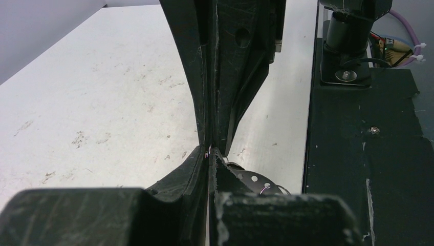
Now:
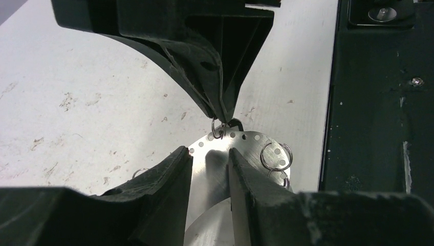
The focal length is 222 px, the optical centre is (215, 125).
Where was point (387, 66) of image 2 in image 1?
[352, 117]
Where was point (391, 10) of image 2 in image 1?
[353, 72]
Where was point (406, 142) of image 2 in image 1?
[368, 179]
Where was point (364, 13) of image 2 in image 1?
[332, 73]
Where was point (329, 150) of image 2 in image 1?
[307, 186]
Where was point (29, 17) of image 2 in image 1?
[48, 63]
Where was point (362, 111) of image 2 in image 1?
[333, 153]
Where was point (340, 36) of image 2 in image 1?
[315, 91]
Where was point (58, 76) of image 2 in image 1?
[71, 116]
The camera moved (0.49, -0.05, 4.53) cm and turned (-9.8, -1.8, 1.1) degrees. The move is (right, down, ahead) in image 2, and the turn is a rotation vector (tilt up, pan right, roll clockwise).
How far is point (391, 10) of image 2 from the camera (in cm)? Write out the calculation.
Match in image 1: (353, 72)
Lens distortion: small
With the camera's turn undone = (353, 72) rotated by (9.8, 1.8, -1.1) degrees = (370, 25)
Parallax in x = 370 - 391 = -21 px
Pixels from centre = 370 - 215 = 155 px
Depth = (focal length * move right - pixels from centre * move ahead) / parallax = (222 * 0.49 - 155 * 4.53) / (-21) = (108.78 - 702.15) / (-21) = -593.37 / (-21) = 28.3 cm
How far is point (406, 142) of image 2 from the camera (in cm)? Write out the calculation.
Match in image 1: (368, 179)
Lens distortion: small
With the camera's turn undone = (368, 179) rotated by (9.8, 1.8, -1.1) degrees = (375, 138)
Parallax in x = 375 - 406 = -31 px
Pixels from centre = 375 - 215 = 160 px
Depth = (focal length * move right - pixels from centre * move ahead) / parallax = (222 * 0.49 - 160 * 4.53) / (-31) = (108.78 - 724.8) / (-31) = -616.02 / (-31) = 19.9 cm
